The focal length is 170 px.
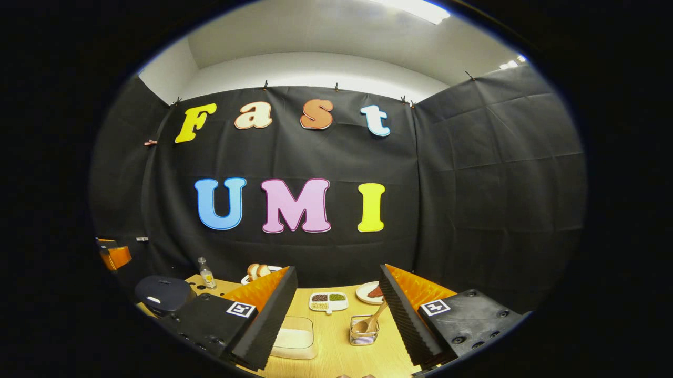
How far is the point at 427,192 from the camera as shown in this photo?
102.0cm

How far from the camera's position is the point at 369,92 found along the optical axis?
3.541 feet

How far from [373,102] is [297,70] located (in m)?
0.68

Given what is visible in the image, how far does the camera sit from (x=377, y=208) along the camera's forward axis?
981mm

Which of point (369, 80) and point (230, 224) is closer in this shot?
point (230, 224)

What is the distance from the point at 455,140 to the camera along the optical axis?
804 millimetres

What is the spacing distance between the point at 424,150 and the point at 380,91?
2.151 ft

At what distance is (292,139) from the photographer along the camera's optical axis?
2.921 ft

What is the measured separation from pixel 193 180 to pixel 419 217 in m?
1.47

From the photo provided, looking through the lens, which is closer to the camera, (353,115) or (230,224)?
(230,224)

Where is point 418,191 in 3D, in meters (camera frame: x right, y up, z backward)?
(0.569, 0.011, -1.075)

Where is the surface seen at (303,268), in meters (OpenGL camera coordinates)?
(-0.178, -0.465, -0.832)

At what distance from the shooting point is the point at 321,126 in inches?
37.13

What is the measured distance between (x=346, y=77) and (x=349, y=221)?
4.082 feet

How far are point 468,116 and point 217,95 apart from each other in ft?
5.53

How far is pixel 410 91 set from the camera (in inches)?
47.63

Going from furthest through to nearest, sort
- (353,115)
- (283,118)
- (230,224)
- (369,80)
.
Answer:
1. (369,80)
2. (353,115)
3. (283,118)
4. (230,224)

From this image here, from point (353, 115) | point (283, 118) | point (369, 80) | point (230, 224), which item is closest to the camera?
point (230, 224)

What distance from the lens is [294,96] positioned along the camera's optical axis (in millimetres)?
911

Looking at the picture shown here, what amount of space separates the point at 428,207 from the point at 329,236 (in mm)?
670

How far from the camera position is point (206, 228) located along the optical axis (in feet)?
2.33

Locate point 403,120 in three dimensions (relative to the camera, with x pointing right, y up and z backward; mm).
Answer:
(516, 639, -1120)

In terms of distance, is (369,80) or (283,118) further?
(369,80)
